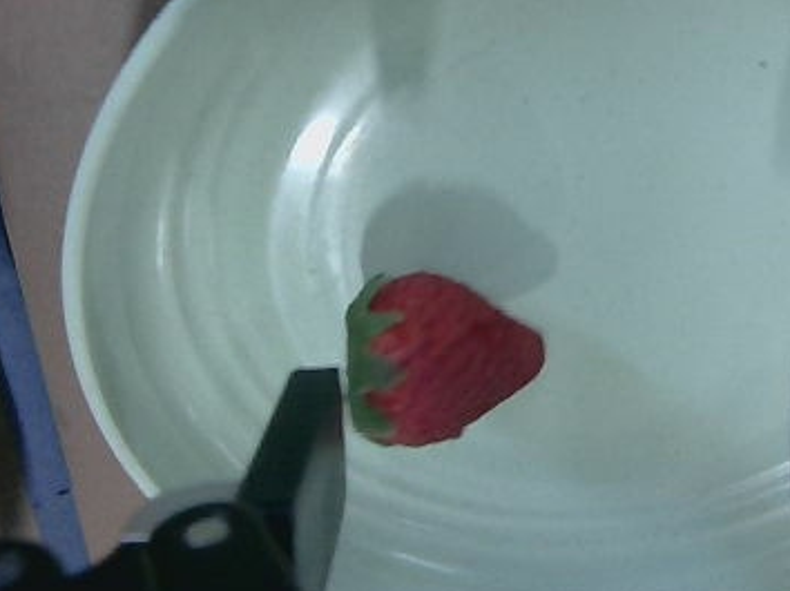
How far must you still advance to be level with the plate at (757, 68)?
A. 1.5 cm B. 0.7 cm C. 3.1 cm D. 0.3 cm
C.
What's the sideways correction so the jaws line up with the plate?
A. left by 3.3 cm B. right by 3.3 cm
B.
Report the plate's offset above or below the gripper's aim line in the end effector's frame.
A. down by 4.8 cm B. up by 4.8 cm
B.
